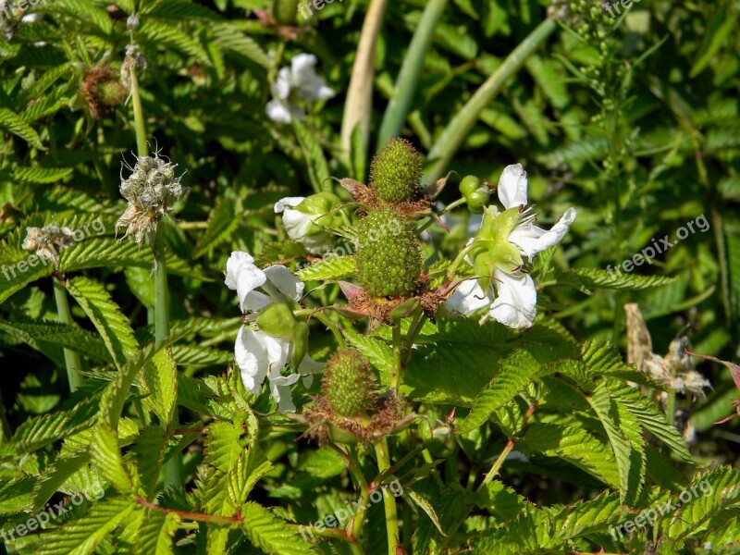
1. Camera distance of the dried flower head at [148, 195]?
The camera is 12.1 inches from the dried flower head at [148, 195].
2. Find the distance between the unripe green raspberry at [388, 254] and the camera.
I'd say 11.3 inches.
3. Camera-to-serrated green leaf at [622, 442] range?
It's roughly 11.6 inches from the lens.
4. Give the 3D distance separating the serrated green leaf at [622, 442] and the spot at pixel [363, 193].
3.7 inches
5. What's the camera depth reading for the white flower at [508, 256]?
Depth: 11.7 inches.
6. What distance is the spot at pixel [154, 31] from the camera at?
Depth: 16.0 inches.
